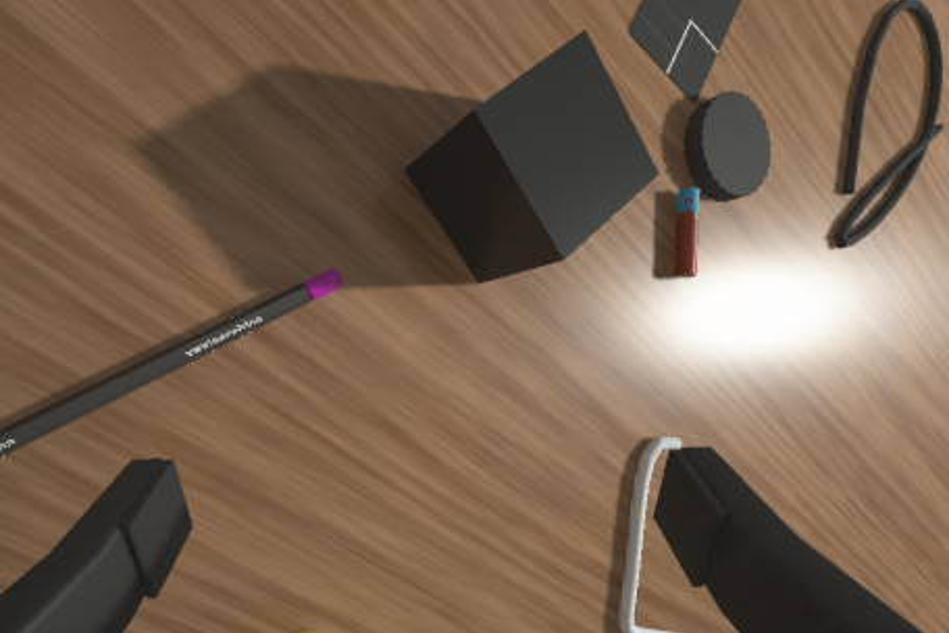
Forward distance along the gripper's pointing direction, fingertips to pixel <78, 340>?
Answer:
Roughly 6.9 cm
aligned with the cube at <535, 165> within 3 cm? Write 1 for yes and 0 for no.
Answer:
0
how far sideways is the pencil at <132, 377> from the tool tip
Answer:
Left: 9.3 cm
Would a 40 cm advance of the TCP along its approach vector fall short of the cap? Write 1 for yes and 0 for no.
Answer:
0
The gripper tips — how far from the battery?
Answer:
Roughly 23.1 cm
